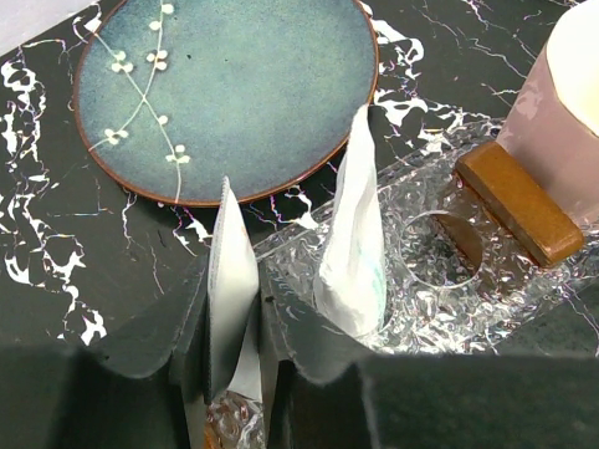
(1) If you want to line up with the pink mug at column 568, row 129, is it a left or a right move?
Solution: right
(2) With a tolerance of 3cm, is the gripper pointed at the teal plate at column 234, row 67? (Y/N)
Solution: N
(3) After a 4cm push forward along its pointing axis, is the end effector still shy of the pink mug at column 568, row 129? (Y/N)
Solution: Y
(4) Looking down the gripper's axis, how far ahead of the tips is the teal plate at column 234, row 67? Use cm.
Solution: 22.5
